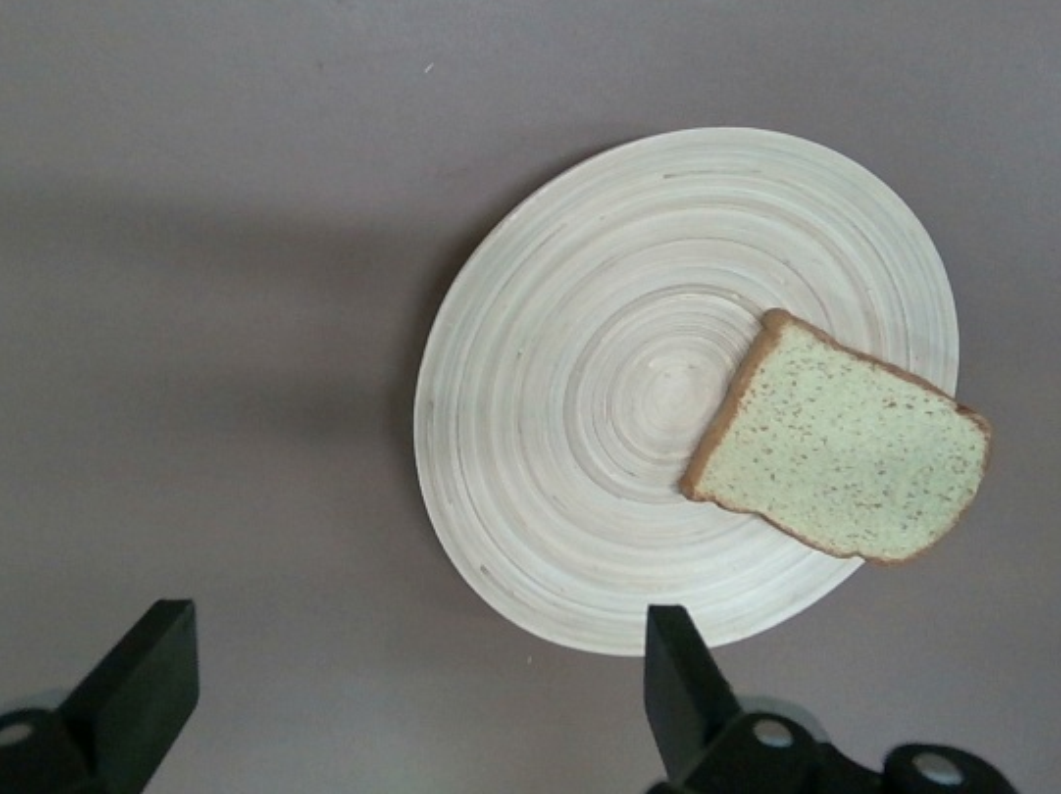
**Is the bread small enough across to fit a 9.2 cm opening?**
No.

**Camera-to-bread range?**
Around 41.0 cm.

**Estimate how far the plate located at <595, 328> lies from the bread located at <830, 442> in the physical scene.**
Around 14.3 cm.

